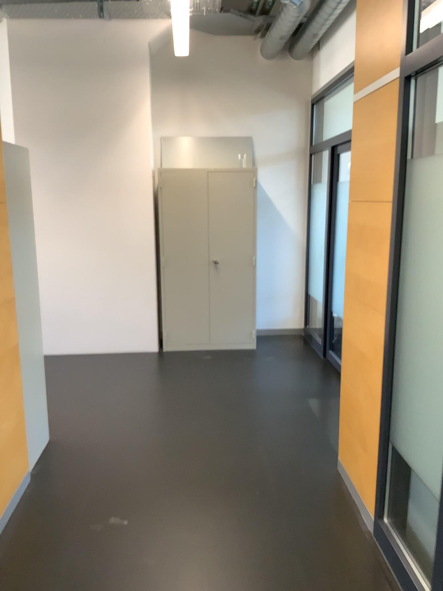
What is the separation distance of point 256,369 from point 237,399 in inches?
30.5

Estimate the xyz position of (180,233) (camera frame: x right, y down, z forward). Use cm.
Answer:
(-41, -56, 500)

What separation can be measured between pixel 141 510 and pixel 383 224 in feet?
6.15

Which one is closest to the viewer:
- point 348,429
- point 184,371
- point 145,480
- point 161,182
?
point 348,429

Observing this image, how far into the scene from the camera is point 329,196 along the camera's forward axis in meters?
4.81

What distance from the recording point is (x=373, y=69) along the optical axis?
2.20 meters

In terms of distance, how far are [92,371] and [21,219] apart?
7.34 feet

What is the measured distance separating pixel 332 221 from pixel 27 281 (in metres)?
2.99

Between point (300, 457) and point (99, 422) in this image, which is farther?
point (99, 422)

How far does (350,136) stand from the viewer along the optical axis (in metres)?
2.39

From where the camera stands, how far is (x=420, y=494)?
2.20m

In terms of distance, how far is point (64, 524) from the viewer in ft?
8.03

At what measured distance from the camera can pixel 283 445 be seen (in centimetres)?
324

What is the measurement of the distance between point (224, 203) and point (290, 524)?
10.7 ft

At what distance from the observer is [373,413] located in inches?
92.7

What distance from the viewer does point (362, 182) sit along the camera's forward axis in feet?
7.81

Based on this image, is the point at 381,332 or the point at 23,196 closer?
the point at 381,332

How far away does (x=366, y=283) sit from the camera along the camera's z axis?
2408 millimetres

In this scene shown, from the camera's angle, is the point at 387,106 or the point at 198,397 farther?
the point at 198,397

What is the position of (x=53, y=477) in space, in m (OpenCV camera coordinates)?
(-0.96, 1.09, 2.86)

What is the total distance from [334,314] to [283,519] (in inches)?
99.4

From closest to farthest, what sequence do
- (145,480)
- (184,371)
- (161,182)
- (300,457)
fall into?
(145,480) < (300,457) < (184,371) < (161,182)

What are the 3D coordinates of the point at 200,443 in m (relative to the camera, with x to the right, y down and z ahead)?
(-0.13, 1.02, 3.28)
